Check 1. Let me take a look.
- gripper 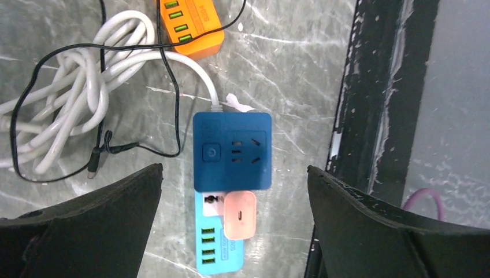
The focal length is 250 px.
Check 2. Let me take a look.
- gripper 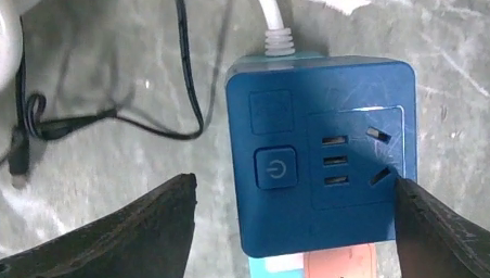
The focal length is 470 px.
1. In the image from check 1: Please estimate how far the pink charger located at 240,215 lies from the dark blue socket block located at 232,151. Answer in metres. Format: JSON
{"answer_m": 0.060}
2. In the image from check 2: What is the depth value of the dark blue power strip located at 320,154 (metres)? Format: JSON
{"answer_m": 0.141}
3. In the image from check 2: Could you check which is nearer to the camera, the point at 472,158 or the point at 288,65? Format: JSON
{"answer": "point at 288,65"}
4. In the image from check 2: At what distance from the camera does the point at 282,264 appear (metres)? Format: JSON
{"answer_m": 0.213}
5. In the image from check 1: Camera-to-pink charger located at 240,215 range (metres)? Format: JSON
{"answer_m": 0.209}
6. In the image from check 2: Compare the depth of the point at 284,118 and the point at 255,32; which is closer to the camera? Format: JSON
{"answer": "point at 284,118"}
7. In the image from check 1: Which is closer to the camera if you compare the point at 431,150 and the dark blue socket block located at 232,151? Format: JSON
{"answer": "dark blue socket block located at 232,151"}
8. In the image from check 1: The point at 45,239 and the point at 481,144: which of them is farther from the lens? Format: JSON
{"answer": "point at 481,144"}
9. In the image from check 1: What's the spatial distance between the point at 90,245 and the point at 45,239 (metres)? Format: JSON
{"answer_m": 0.020}
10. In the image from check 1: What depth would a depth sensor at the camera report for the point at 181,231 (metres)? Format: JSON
{"answer_m": 0.271}
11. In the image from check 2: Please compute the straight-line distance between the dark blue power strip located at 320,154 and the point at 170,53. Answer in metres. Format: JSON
{"answer_m": 0.113}
